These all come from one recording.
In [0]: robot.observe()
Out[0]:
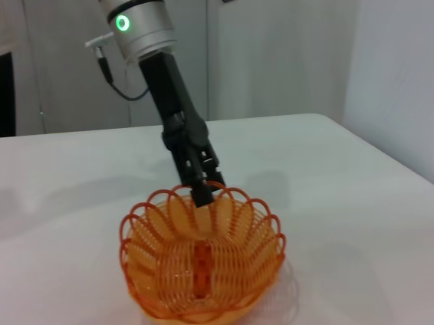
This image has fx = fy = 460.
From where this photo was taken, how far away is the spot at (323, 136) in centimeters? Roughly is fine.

77 centimeters

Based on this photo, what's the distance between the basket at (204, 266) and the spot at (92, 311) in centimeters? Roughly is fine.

10 centimeters

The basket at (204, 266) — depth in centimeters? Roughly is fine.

42 centimeters

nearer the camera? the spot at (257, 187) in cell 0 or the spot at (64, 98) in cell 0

the spot at (257, 187) in cell 0

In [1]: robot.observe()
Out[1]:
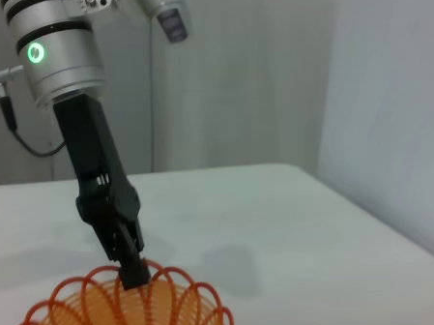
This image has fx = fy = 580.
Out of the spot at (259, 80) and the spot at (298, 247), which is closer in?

the spot at (298, 247)

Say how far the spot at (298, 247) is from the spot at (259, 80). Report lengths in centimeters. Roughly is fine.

63 centimeters

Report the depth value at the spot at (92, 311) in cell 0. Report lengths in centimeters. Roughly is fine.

39 centimeters

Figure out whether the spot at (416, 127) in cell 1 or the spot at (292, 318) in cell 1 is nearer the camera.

the spot at (292, 318) in cell 1

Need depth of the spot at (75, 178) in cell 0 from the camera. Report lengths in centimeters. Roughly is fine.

61 centimeters

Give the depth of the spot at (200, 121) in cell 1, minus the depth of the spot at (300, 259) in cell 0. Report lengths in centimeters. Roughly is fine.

112 centimeters

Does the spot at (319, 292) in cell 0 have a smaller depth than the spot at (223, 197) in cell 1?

yep

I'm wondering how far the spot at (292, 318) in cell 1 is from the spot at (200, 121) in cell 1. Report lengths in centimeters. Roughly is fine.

111 centimeters

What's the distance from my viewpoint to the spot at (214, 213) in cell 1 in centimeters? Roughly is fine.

71 centimeters

